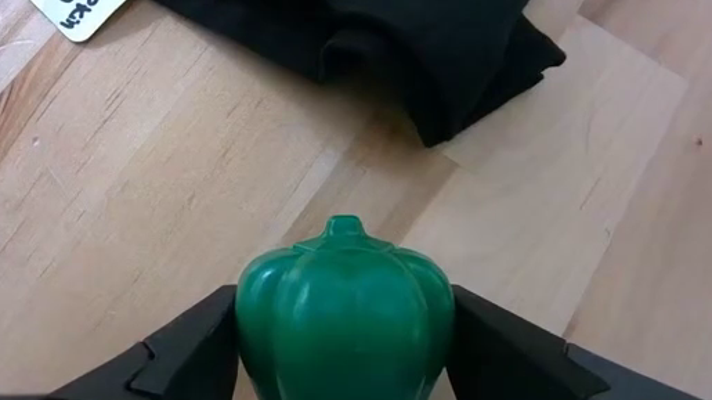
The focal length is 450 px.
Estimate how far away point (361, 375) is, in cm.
8.3
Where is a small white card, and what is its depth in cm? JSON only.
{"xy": [78, 0], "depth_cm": 13.6}
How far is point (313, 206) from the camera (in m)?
0.13
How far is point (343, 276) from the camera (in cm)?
8.6
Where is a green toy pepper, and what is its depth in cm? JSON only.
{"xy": [346, 303], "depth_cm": 8.4}
